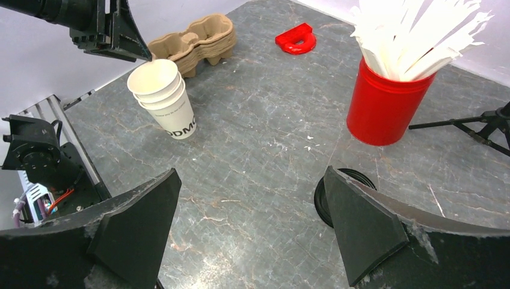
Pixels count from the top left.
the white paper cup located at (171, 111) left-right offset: 14.5 cm to the left
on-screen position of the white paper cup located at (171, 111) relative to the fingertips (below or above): above
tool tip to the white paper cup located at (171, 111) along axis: 25.7 cm
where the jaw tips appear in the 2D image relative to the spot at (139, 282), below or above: above
